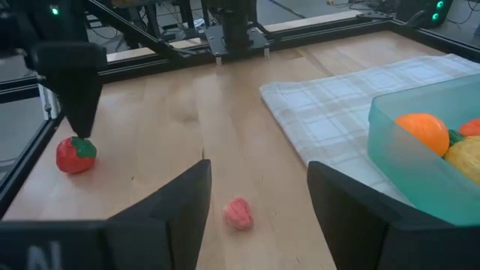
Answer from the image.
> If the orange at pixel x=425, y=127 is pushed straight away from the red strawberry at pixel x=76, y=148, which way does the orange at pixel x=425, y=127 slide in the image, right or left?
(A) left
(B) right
B
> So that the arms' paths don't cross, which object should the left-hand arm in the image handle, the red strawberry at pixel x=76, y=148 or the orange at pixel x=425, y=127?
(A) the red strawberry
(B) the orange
A
